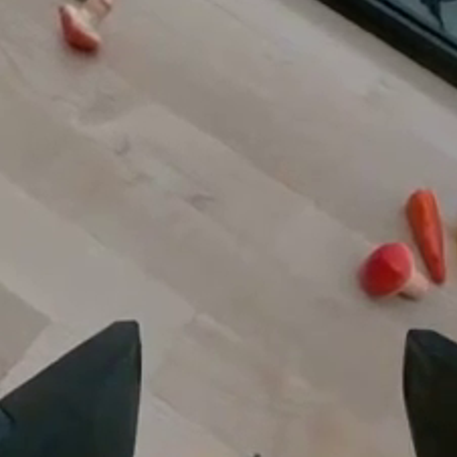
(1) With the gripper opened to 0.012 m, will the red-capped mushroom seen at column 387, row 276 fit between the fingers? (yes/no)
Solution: No.
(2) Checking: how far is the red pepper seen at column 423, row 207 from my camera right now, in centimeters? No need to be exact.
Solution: The red pepper seen at column 423, row 207 sits 37 cm from the camera.
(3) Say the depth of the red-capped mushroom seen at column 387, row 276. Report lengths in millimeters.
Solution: The depth of the red-capped mushroom seen at column 387, row 276 is 329 mm.
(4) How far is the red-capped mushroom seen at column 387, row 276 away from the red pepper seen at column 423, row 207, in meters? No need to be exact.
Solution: A string stretched from the red-capped mushroom seen at column 387, row 276 to the red pepper seen at column 423, row 207 would measure 0.06 m.
